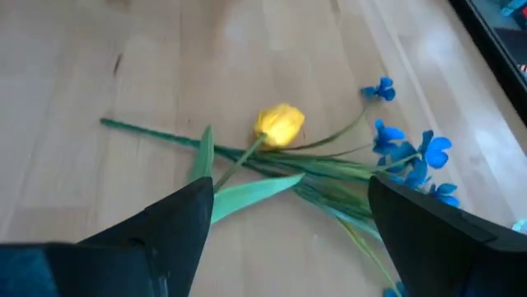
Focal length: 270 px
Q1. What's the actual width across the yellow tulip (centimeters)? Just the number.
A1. 3.4

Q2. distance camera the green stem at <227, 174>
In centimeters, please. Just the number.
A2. 19.1

